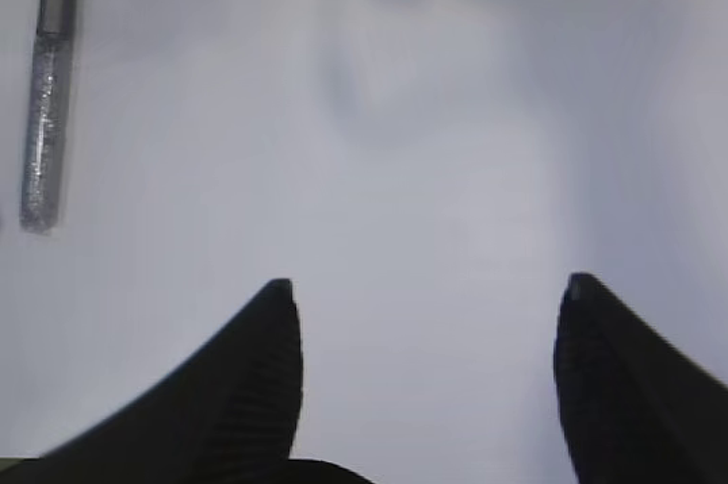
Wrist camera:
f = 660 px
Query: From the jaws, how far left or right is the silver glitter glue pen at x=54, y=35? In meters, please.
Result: left by 0.165m
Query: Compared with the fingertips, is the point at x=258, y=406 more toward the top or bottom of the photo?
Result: bottom
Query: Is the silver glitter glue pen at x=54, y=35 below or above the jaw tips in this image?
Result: above
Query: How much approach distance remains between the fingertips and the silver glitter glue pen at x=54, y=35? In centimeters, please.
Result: 20.5cm
